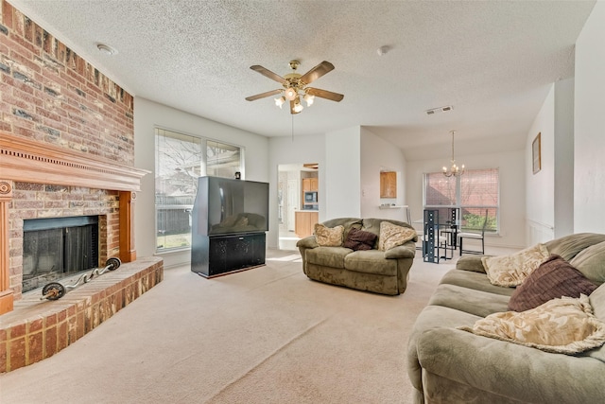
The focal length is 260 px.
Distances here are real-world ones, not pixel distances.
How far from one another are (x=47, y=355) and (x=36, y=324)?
0.26 meters

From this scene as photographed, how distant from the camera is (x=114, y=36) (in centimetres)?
247

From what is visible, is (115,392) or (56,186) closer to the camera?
(115,392)

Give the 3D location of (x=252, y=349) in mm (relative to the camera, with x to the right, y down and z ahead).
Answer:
(-378, 1125, 1974)

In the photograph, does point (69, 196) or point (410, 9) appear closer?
point (410, 9)

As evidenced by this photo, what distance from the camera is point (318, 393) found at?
1.52 metres

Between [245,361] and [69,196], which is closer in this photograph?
[245,361]

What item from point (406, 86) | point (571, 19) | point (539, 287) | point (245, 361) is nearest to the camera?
point (539, 287)

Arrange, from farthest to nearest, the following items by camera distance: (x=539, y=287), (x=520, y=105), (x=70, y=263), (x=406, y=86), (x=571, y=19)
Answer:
(x=520, y=105) → (x=406, y=86) → (x=70, y=263) → (x=571, y=19) → (x=539, y=287)

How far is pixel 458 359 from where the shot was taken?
100 centimetres

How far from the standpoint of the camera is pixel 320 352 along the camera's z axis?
6.34 ft

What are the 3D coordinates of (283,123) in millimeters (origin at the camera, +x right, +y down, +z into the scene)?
(-392, -1588, 5238)

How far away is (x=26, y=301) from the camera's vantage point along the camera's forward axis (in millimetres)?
2072

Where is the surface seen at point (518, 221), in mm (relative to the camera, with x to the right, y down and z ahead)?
(5285, 486, 6332)

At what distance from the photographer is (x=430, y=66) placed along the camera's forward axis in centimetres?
296

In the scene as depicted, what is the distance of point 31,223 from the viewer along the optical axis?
7.50ft

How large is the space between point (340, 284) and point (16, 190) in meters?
3.33

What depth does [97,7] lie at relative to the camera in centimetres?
210

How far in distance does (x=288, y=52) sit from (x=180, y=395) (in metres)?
2.97

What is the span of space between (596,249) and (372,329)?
5.18ft

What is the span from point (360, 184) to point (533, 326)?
4332 mm

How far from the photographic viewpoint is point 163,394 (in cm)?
151

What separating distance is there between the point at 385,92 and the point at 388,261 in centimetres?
234
